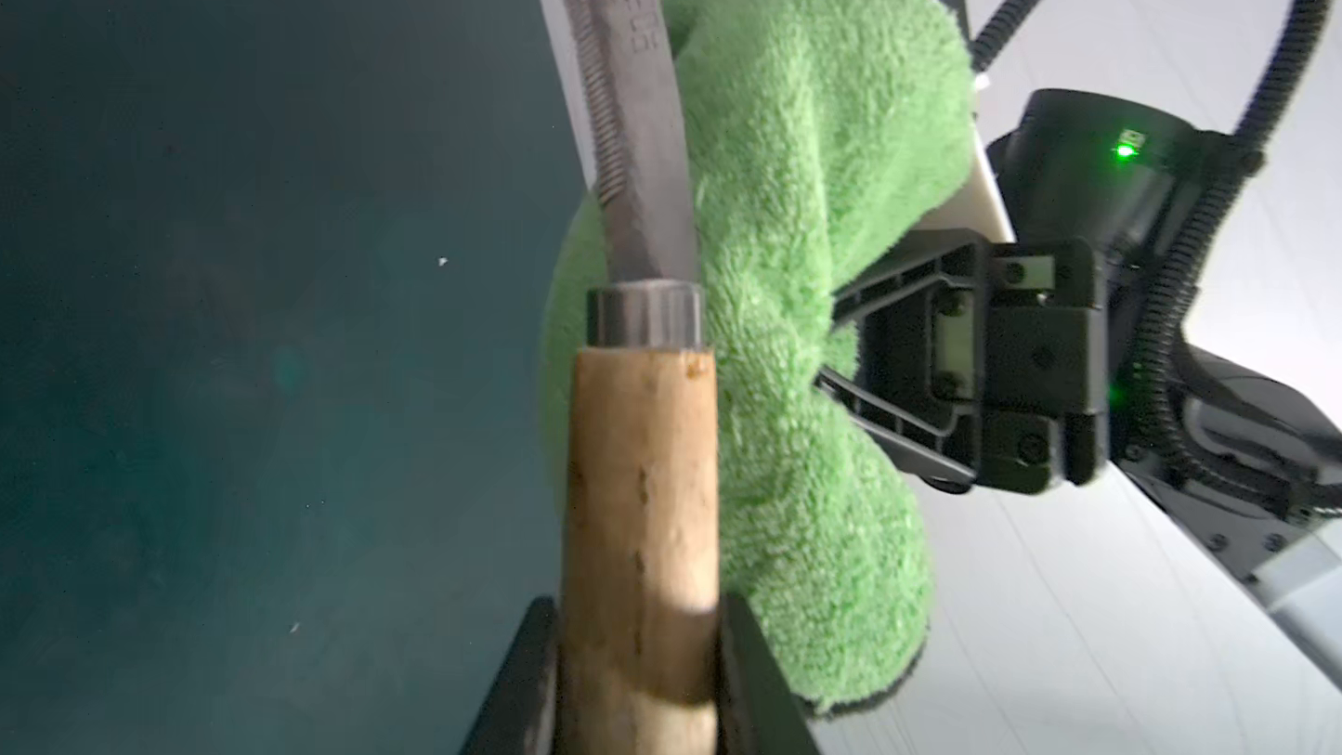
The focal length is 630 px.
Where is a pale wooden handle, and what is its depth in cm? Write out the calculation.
Location: (638, 540)
Edges: (562, 602), (716, 607)
Size in the image = √((716 - 562)² + (607 - 602)²) = 154 px
True size ≈ 1.7 cm
Distance from the camera = focal length · true size / size in the image = 630 · 1.7 / 154 = 7.0 cm
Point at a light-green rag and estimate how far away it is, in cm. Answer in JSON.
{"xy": [818, 52], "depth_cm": 12.2}
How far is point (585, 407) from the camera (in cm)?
7.2
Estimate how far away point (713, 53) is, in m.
0.12
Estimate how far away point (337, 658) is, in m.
0.20
